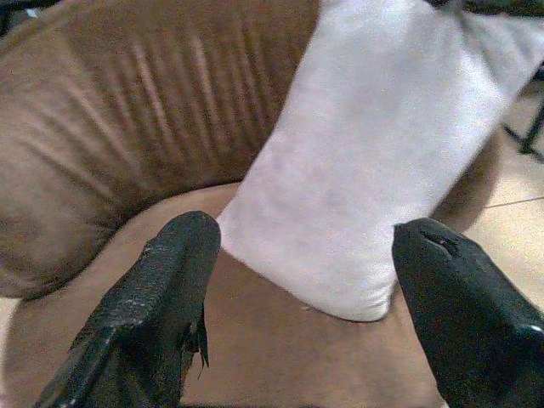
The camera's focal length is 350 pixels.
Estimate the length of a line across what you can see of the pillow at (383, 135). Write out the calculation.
True size ≈ 23.1 cm
Edge pixels: (294, 81), (456, 180)
Size in pixels = sqrt((456 - 294)^2 + (180 - 81)^2) = 190 px
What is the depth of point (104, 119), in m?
0.60
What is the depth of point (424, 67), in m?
0.37
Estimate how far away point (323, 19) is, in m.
0.42
